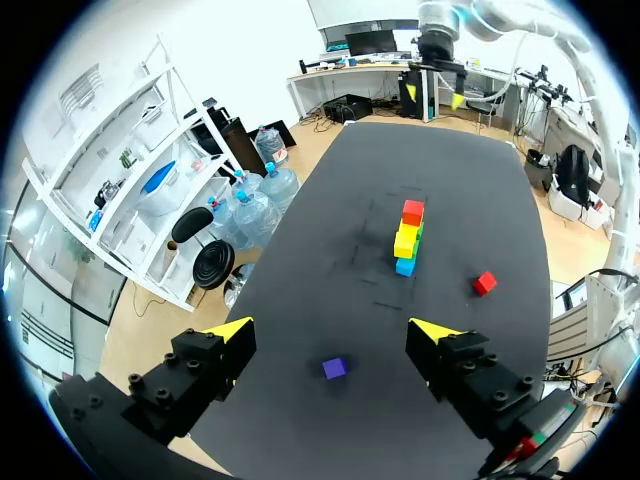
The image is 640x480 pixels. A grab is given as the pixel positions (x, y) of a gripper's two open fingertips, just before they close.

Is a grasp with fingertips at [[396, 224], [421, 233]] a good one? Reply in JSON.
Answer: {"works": true}

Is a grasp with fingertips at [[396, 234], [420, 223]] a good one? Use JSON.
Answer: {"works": false, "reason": "too_narrow"}

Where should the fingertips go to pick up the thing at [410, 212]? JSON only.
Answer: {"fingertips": [[389, 224], [430, 232]]}

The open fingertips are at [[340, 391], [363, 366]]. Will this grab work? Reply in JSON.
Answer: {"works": false, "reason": "slips"}

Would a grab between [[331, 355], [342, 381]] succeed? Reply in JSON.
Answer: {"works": true}

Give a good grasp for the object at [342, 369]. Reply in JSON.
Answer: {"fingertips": [[322, 372], [352, 363]]}

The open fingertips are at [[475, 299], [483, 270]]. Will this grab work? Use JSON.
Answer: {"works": true}

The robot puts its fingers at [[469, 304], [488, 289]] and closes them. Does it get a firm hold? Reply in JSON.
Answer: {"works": false, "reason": "finger_hits_object"}

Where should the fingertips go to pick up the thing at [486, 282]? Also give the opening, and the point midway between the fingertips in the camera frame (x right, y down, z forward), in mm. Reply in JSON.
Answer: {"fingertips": [[473, 277], [488, 299]], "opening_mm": 53, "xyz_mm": [281, 81, 311]}

